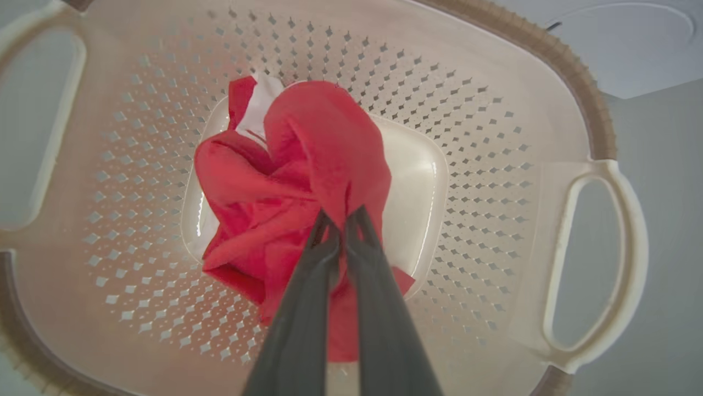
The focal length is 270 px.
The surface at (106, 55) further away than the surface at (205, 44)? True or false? false
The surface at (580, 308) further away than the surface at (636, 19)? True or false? true
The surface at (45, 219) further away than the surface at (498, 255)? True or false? false
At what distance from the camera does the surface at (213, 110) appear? ~9.5 inches
